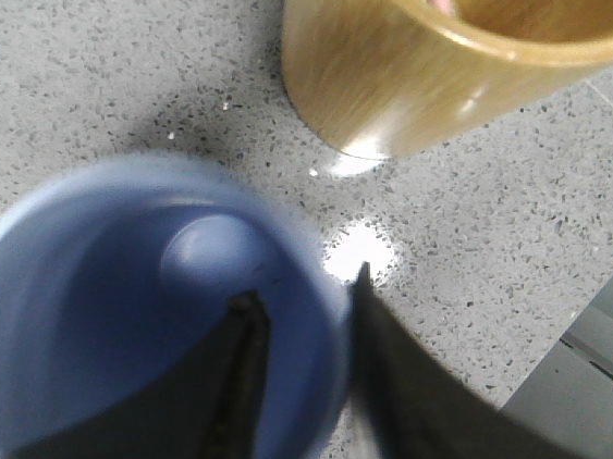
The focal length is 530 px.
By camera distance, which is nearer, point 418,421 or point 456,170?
point 418,421

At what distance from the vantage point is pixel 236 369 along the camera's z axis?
0.296ft

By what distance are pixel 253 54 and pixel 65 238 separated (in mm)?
116

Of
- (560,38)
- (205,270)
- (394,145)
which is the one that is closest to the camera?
(560,38)

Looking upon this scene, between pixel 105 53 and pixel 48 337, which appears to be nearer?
pixel 48 337

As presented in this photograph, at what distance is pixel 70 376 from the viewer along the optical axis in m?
0.133

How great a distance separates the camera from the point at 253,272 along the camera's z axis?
0.661 ft

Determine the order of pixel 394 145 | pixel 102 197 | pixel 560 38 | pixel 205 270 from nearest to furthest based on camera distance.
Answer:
pixel 102 197
pixel 560 38
pixel 394 145
pixel 205 270

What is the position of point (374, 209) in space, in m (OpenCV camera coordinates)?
(0.027, -0.008, 0.216)

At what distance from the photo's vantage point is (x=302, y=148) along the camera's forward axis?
0.699 feet

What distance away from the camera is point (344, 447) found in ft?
0.710

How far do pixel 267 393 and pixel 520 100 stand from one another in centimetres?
9.4

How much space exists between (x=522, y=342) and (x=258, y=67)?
0.155 m

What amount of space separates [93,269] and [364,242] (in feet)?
0.352

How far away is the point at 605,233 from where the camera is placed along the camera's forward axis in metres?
0.222

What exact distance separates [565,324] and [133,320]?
0.556 feet

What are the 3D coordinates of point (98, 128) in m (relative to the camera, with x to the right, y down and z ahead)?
(-0.080, -0.039, 0.208)

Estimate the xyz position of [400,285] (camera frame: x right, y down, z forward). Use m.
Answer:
(0.038, 0.023, 0.217)

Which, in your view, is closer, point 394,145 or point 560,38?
point 560,38

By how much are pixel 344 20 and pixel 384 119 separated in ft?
0.130

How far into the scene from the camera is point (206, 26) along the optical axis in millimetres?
210

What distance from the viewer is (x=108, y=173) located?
0.109 m

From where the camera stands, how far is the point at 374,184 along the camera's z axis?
215 mm
